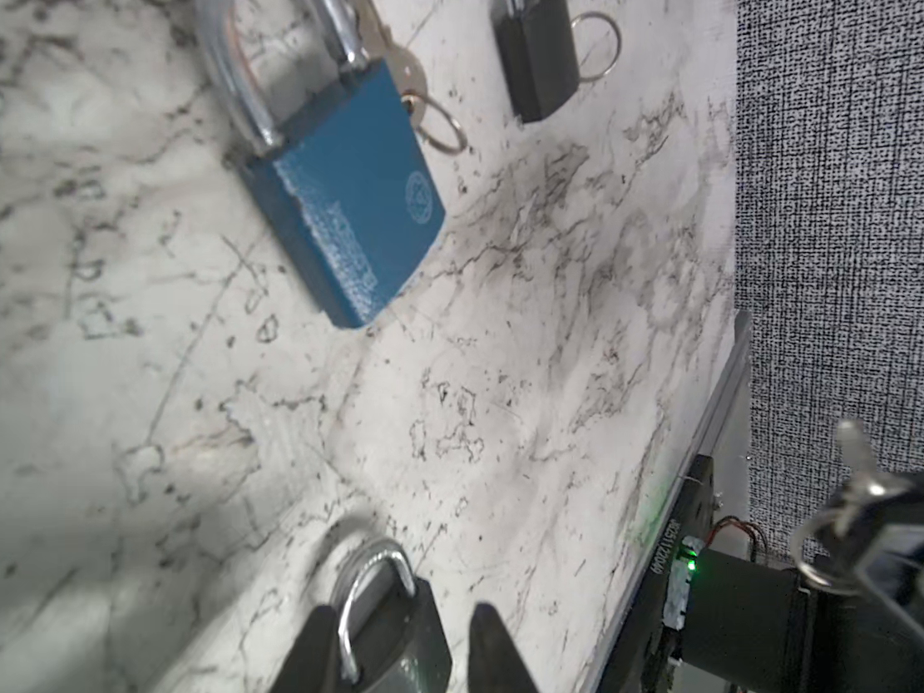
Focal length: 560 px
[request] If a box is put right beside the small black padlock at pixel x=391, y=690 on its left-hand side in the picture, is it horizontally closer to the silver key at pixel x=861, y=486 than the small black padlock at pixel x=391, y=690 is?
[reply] No.
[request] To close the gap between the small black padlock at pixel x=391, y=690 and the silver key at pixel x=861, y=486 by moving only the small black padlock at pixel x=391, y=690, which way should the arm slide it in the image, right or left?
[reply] Right.
